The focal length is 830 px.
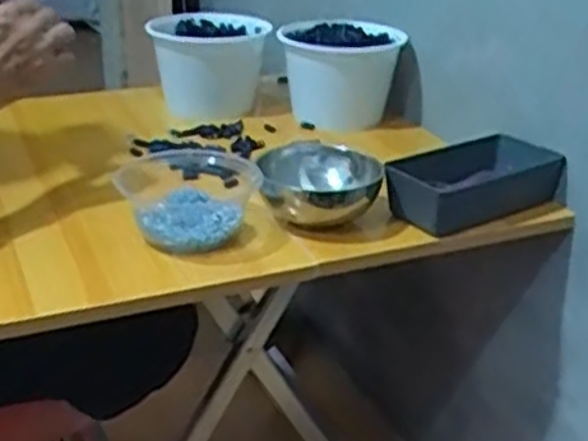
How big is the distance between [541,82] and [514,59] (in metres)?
0.06

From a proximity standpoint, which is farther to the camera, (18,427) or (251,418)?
(251,418)

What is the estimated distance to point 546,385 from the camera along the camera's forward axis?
1002 millimetres

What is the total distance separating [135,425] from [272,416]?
0.30 meters

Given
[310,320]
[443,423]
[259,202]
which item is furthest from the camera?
[310,320]

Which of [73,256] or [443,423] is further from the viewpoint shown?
[443,423]

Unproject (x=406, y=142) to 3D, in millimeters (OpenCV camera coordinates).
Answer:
(156, -109, 1155)

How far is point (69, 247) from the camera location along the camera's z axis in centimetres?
80.9

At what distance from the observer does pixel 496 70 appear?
955 mm

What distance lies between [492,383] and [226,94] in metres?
0.52

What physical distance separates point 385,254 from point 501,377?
0.34 metres

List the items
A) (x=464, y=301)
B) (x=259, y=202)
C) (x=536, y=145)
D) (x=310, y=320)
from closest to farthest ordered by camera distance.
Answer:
(x=259, y=202) < (x=536, y=145) < (x=464, y=301) < (x=310, y=320)

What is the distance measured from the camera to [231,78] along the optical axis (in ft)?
3.62

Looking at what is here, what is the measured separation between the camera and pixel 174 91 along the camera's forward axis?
108.3 cm

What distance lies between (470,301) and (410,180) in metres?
0.28

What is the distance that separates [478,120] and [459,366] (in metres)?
0.34

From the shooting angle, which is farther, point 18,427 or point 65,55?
point 18,427

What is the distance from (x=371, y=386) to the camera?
1333 millimetres

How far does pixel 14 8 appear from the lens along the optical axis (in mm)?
725

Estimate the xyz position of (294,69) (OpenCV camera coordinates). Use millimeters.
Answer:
(0, -196, 1073)

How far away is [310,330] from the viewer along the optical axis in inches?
60.76

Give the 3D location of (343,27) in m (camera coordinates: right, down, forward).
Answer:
(0.068, -0.263, 1.130)

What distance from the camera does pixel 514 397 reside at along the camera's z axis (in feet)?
3.45
